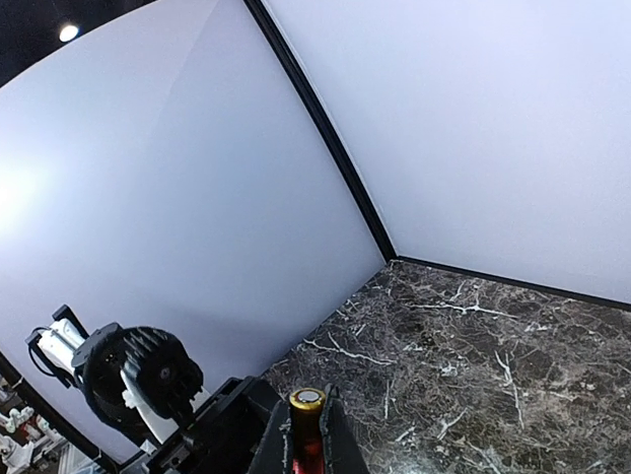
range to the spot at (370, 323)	0.80 meters
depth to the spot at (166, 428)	0.21 meters
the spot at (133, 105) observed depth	0.67 meters
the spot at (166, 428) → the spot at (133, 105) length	0.70 meters
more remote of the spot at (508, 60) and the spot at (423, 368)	the spot at (423, 368)
